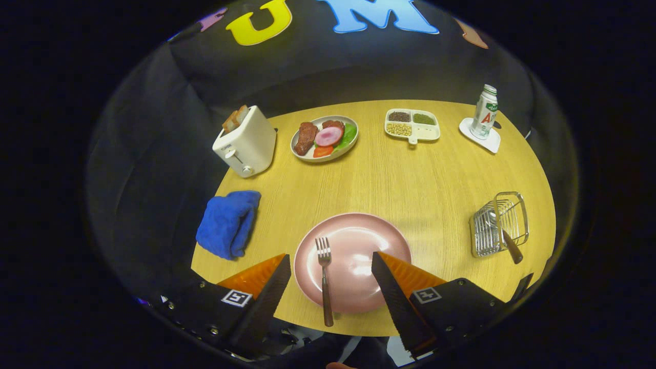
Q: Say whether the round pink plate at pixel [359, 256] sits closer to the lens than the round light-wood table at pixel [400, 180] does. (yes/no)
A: Yes.
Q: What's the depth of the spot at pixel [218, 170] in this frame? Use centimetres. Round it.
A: That's 65 cm.
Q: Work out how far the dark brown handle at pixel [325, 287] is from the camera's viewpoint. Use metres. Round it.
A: About 0.22 m.
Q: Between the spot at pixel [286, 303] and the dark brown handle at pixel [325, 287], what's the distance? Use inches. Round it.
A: Close to 4 in.
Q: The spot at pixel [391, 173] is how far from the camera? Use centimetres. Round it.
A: 33 cm from the camera.
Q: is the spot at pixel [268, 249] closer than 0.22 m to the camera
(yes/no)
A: No.
